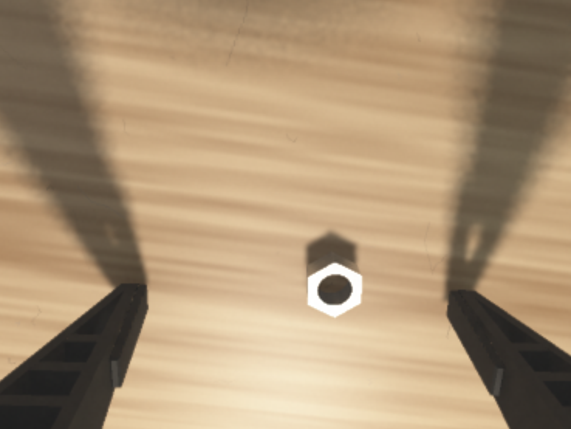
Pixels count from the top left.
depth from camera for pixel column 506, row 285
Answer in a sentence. The distance from the camera to pixel column 506, row 285 is 0.158 m.
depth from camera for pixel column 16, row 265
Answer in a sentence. The distance from the camera to pixel column 16, row 265 is 0.149 m.
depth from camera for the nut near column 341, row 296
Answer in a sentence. The distance from the camera to the nut near column 341, row 296 is 0.153 m.
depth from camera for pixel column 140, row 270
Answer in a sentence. The distance from the camera to pixel column 140, row 270 is 0.151 m.
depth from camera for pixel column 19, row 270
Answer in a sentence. The distance from the camera to pixel column 19, row 270 is 0.149 m.
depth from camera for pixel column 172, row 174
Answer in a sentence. The distance from the camera to pixel column 172, row 174 is 0.143 m.
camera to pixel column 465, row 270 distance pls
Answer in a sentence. Judging by eye, pixel column 465, row 270 is 0.156 m from the camera.
